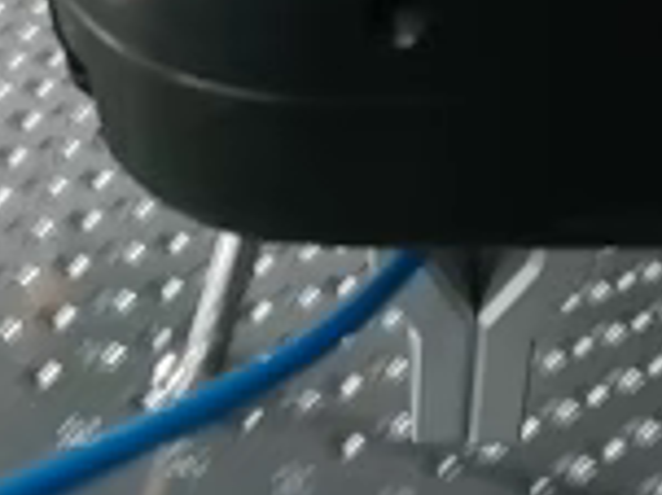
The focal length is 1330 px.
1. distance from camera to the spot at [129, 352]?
26.4 centimeters
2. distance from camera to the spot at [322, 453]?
25.4 centimeters
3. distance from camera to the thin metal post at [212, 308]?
25.0 centimeters
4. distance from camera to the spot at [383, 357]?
29.0 centimeters
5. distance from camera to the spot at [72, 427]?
24.0 centimeters
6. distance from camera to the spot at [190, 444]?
24.5 centimeters
